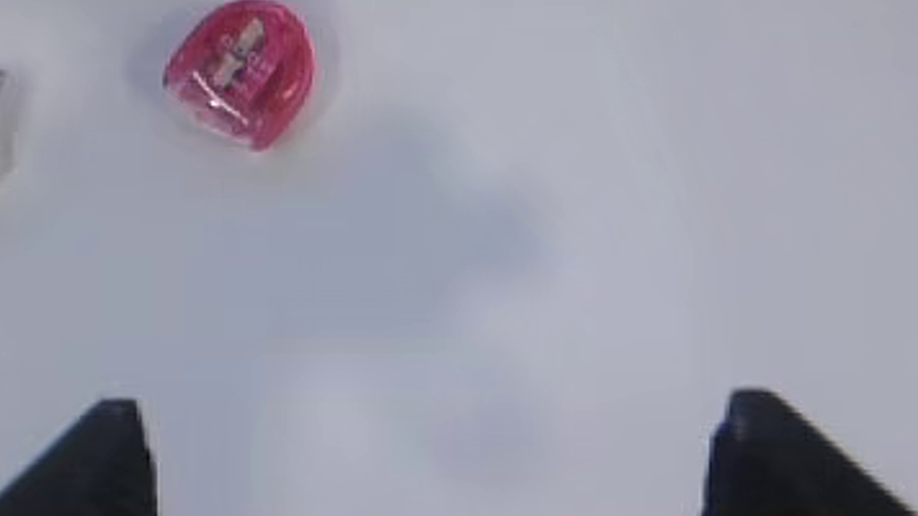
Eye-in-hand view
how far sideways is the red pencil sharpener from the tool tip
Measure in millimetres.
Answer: left by 46
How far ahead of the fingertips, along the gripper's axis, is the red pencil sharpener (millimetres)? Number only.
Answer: 238
